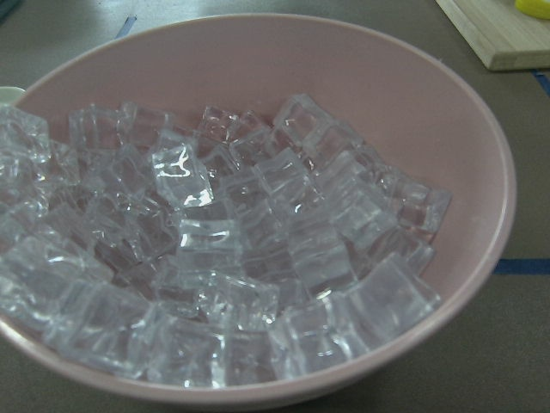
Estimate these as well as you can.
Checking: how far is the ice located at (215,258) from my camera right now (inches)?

6.5 inches

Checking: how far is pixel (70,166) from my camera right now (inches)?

6.9 inches

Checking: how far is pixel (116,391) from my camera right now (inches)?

3.7 inches

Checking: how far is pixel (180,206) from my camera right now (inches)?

7.4 inches

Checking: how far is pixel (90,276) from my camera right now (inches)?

4.8 inches

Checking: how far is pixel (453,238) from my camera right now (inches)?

6.4 inches

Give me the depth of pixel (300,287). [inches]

6.6 inches

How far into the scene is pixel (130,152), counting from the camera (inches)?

7.3 inches

